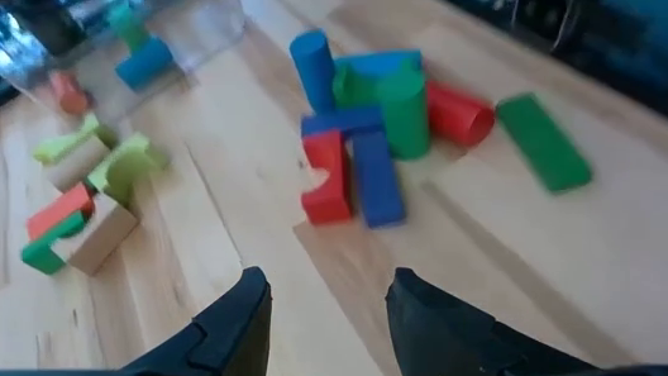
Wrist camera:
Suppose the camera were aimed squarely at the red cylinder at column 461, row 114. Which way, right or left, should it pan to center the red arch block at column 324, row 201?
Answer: left
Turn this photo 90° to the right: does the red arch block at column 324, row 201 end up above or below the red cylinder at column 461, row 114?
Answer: above
